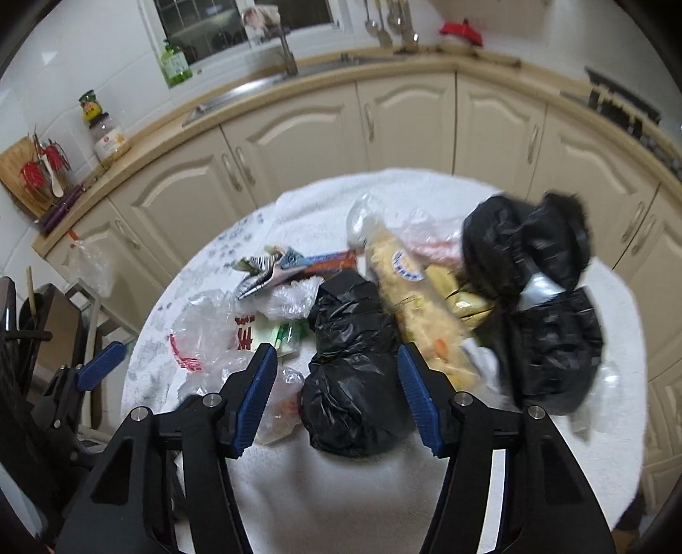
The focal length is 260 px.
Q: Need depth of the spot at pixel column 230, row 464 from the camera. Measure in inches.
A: ~5.7 in.
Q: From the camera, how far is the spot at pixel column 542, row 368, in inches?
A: ~3.7 in.
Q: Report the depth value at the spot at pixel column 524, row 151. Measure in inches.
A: ~23.5 in.
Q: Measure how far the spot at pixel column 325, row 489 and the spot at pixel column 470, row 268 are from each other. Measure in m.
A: ~0.173 m.
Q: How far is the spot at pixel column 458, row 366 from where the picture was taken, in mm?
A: ~112 mm.
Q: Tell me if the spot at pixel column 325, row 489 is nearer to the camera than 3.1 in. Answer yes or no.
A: No.
